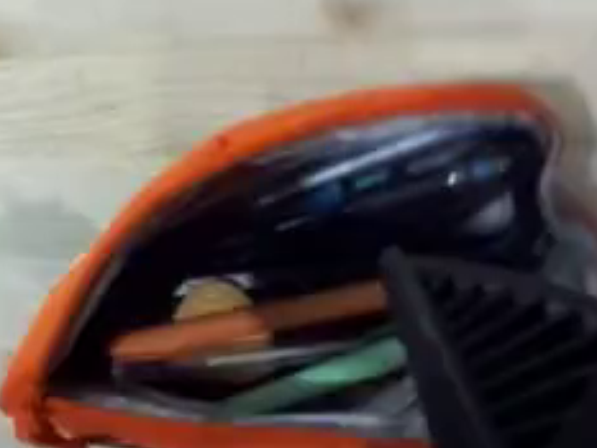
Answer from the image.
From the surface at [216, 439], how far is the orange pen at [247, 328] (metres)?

0.053 m

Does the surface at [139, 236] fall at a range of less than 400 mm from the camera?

Yes

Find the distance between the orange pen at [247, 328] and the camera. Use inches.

13.3 in

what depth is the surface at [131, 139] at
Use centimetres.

39.5 cm

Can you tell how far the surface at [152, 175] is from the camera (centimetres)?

39.3 cm

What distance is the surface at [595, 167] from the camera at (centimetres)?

33.1 cm

